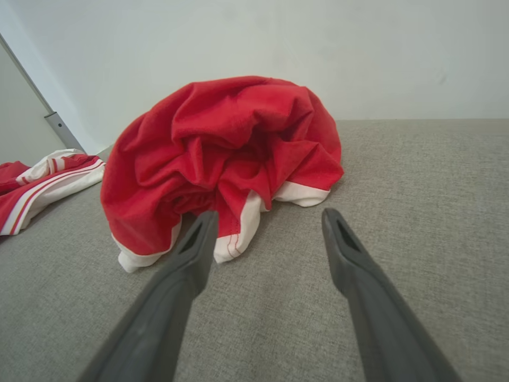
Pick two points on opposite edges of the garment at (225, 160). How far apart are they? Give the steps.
True size ≈ 17.6 cm
Opposite edges: (112, 235), (319, 100)
Size in the image = √((319 - 112)² + (235 - 100)²) = 247 px
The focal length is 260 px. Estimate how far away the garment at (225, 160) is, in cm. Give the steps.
Distance = focal length · true size / size in the image = 260 · 17.6 / 247 = 18.5 cm
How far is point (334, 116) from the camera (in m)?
0.519
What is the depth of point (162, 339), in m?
0.061
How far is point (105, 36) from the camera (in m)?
0.654
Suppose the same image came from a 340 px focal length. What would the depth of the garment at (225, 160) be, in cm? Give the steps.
Distance = focal length · true size / size in the image = 340 · 17.6 / 247 = 24.2 cm
